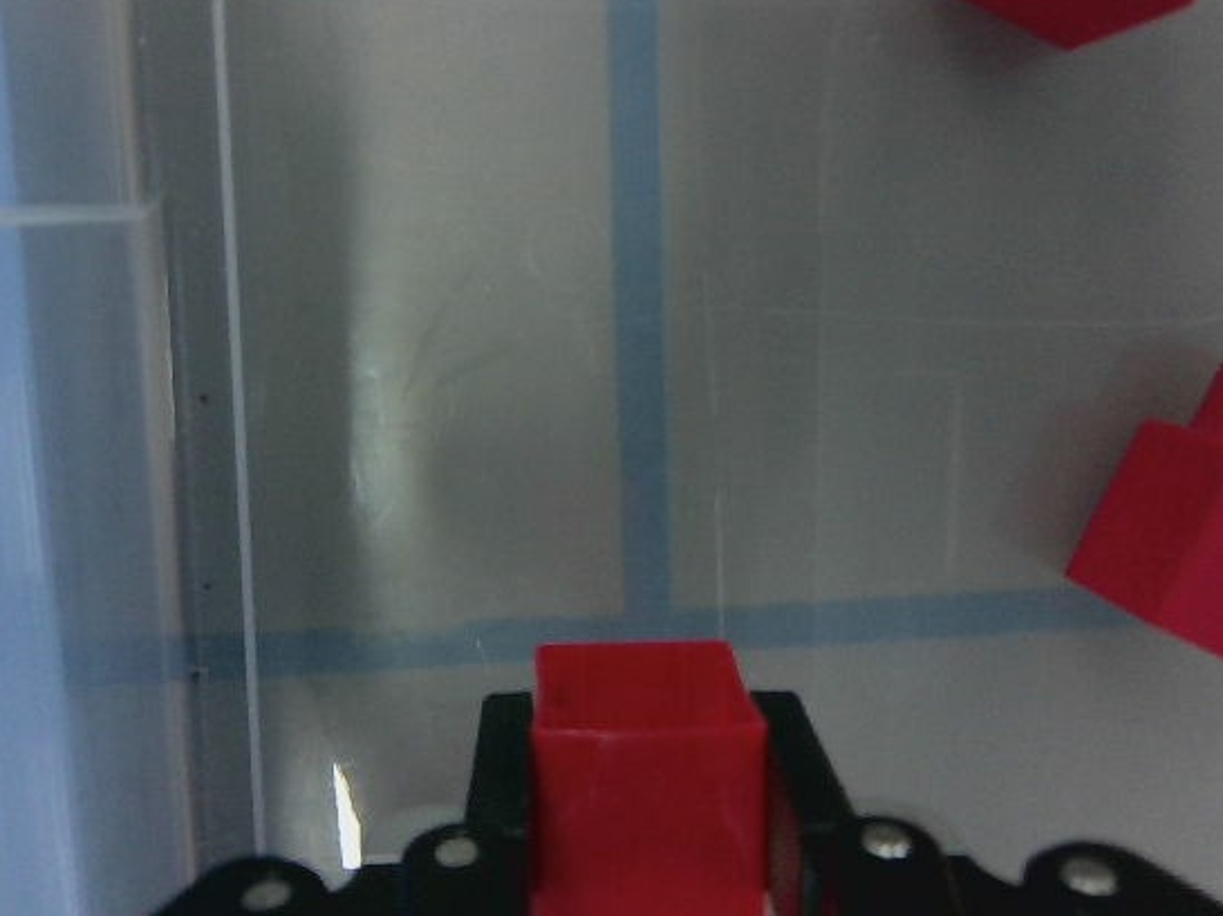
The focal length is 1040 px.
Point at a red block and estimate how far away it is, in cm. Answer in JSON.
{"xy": [650, 731], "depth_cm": 13.2}
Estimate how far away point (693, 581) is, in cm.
21.8
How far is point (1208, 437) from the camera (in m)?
0.198
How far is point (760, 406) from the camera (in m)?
0.214
